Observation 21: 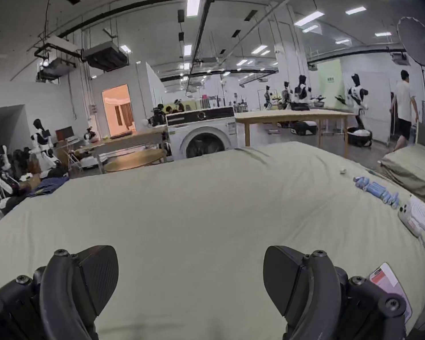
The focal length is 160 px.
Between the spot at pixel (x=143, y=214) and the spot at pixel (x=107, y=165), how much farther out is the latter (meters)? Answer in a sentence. The depth offset of the spot at pixel (x=107, y=165) relative to the spot at pixel (x=143, y=214) is 1.16 m.
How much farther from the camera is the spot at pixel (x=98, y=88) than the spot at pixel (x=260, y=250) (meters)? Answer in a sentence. The depth of the spot at pixel (x=98, y=88) exceeds that of the spot at pixel (x=260, y=250) by 4.38 m.
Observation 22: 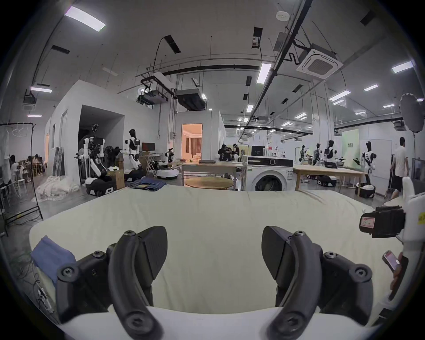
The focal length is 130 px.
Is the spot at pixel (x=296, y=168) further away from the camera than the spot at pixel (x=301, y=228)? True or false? True.
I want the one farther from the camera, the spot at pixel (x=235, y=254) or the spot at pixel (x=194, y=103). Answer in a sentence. Measured from the camera, the farther of the spot at pixel (x=235, y=254) and the spot at pixel (x=194, y=103) is the spot at pixel (x=194, y=103).
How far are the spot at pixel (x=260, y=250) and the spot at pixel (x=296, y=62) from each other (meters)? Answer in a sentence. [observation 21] A string stretched from the spot at pixel (x=260, y=250) to the spot at pixel (x=296, y=62) would measure 7.19 m.
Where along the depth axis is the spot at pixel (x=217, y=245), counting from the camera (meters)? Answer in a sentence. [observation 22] The spot at pixel (x=217, y=245) is at a depth of 0.37 m.
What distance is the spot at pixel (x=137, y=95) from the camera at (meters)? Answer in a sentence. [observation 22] The spot at pixel (x=137, y=95) is at a depth of 4.64 m.
